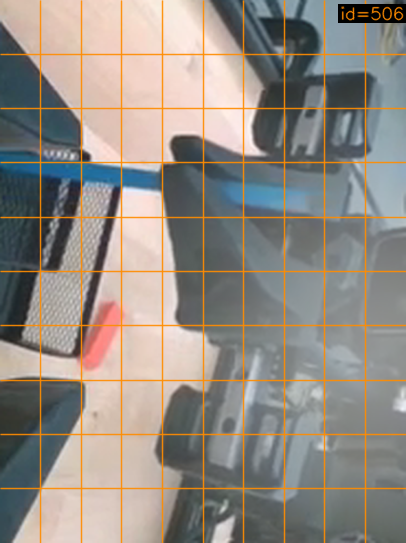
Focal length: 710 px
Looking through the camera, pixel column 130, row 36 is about 471mm away.
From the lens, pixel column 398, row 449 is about 379mm away.
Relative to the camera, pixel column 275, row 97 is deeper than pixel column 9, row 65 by 264mm.
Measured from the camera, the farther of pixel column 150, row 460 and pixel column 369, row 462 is pixel column 150, row 460.
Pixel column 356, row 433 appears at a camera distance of 399mm.
